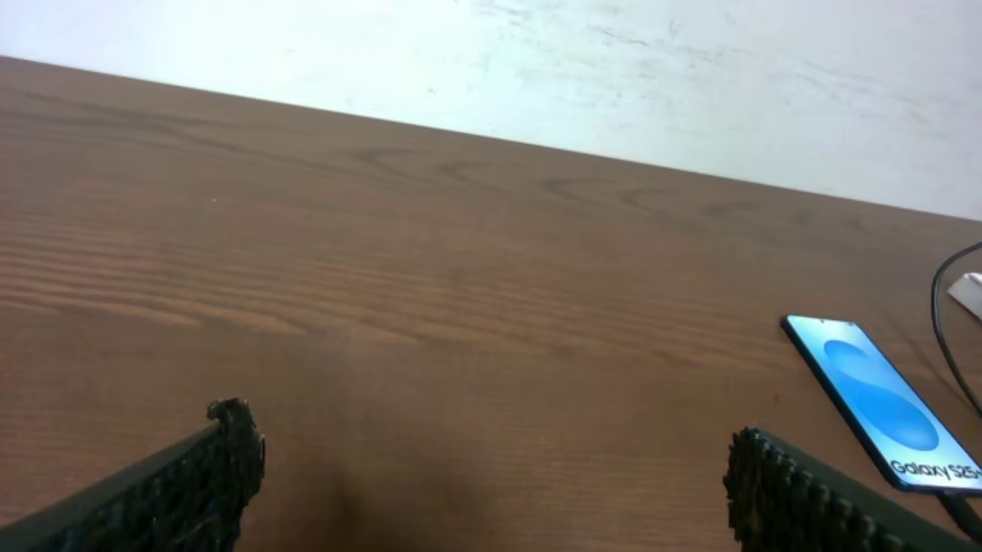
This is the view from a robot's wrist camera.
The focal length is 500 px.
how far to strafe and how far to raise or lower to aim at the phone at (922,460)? 28.4 centimetres to the right and 18.1 centimetres down
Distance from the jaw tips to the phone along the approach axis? 16.9 centimetres
